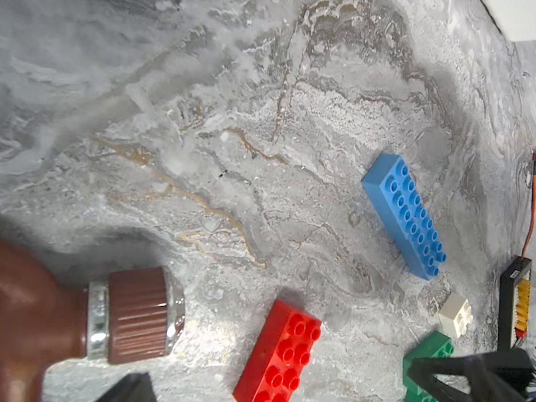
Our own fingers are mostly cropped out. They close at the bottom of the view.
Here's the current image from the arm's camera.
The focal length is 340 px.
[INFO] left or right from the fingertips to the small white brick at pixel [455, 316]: right
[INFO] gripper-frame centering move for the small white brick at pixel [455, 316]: 15.9cm right / 18.4cm down
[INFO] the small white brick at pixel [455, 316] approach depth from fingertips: 21.6cm
